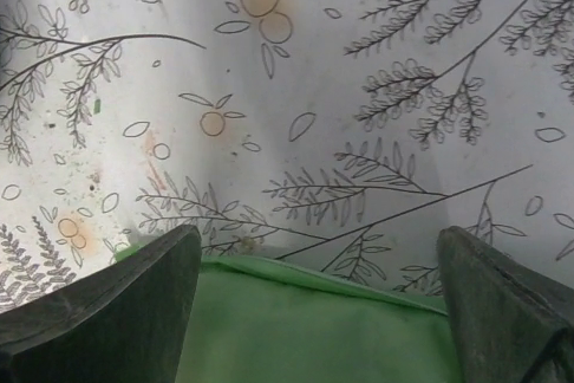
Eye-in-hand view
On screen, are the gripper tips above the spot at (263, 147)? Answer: No.
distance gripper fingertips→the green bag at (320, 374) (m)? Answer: Looks like 0.037 meters.
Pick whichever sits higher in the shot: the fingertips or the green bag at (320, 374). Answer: In the shot, the fingertips appear higher than the green bag at (320, 374).
